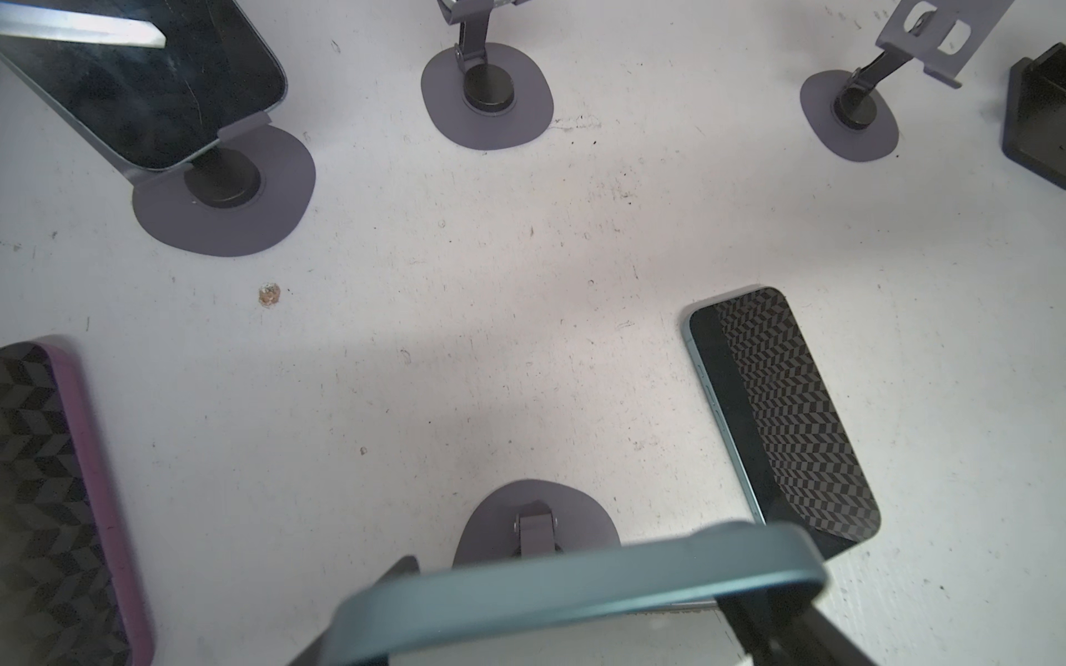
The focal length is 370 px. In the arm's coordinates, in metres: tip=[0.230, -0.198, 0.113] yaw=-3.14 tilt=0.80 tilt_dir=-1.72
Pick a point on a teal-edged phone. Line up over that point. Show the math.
Teal-edged phone: at (634, 570)
Where the gripper would land: (545, 544)
Offset right in the image ≈ 0.001 m
Offset up in the image ≈ 0.010 m (as if seen from straight overhead; perspective puts the point's pixel below the landing spot)
Image right, in the arm's axes = (cos(yaw), sin(yaw)) = (cos(-3.14), sin(-3.14)) = (-1.000, -0.002)
Image up, in the arm's axes = (-sin(yaw), cos(yaw)) = (0.002, -1.000)
Move = offset right × image right + offset up × image up = 0.001 × (-1.000, -0.002) + 0.010 × (0.002, -1.000) = (-0.001, -0.010) m
New position = tip + move = (0.230, -0.198) + (-0.001, -0.010) = (0.229, -0.208) m
Length of the move = √((-0.001)² + (-0.010)²) = 0.010 m
Lined up before moving (within 0.02 m)? 0.010 < 0.02, so yes
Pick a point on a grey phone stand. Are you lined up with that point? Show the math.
Grey phone stand: at (536, 525)
Where the gripper would land: (545, 544)
Offset right in the image ≈ -0.004 m
Offset up in the image ≈ 0.007 m
Image right, in the arm's axes = (cos(yaw), sin(yaw)) = (cos(-3.14), sin(-3.14)) = (-1.000, -0.002)
Image up, in the arm's axes = (-sin(yaw), cos(yaw)) = (0.002, -1.000)
Move = offset right × image right + offset up × image up = -0.004 × (-1.000, -0.002) + 0.007 × (0.002, -1.000) = (0.004, -0.007) m
New position = tip + move = (0.230, -0.198) + (0.004, -0.007) = (0.234, -0.205) m
Length of the move = √(0.004² + (-0.007)²) = 0.008 m
Lined up (within 0.02 m)? 0.008 < 0.02, so yes
